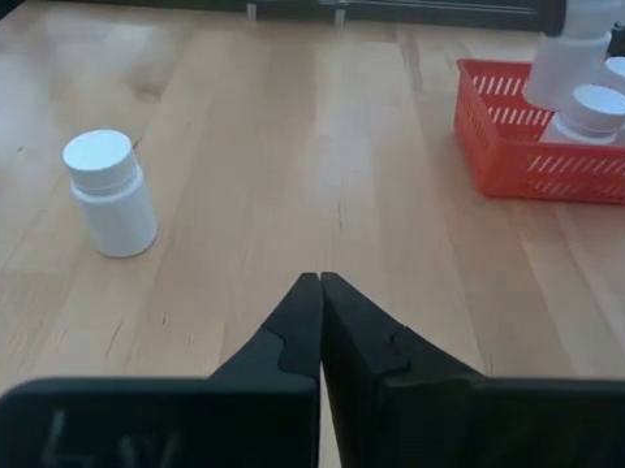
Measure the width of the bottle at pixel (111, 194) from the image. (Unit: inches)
1.5 in
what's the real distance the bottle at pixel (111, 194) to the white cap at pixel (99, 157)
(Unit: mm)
They're about 20 mm apart.
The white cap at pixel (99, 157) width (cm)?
Probably around 3.4 cm.
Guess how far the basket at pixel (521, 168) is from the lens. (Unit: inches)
Close to 11.4 in.
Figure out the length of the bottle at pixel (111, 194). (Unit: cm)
close to 7.5 cm
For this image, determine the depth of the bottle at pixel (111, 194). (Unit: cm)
The depth is 23.2 cm.
